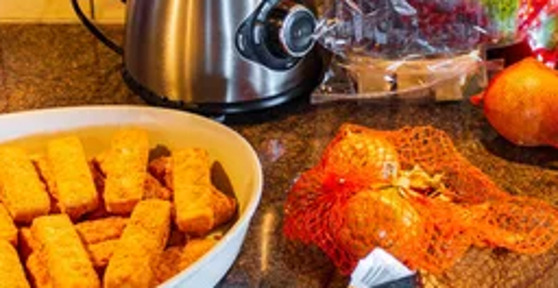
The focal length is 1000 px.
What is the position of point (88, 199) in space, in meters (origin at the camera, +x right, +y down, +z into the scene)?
(-0.15, 0.04, 0.78)

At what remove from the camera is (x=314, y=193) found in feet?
2.76

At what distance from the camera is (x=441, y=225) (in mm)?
798

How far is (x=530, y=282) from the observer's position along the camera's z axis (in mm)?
766

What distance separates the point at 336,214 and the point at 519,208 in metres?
0.17

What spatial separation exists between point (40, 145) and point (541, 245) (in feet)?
1.43

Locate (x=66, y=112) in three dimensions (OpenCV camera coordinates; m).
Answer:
(-0.19, -0.03, 0.89)

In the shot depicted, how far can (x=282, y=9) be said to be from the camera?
917mm

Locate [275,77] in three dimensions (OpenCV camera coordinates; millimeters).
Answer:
(-3, -64, 963)

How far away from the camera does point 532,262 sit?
0.79 metres

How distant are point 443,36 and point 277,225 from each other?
28cm

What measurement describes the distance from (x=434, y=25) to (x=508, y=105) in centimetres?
12

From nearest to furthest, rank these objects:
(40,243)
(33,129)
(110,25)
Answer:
(40,243), (33,129), (110,25)

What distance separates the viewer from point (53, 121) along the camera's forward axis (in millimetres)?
886

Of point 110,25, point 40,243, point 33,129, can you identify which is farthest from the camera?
point 110,25

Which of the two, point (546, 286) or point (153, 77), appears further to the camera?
point (153, 77)

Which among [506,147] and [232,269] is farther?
[506,147]

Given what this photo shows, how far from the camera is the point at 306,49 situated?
3.14 feet

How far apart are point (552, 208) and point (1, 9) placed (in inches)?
26.4

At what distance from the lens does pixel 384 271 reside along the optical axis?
0.74 meters

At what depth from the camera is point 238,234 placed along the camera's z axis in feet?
2.37

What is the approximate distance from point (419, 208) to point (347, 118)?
0.20 m

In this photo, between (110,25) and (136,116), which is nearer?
(136,116)
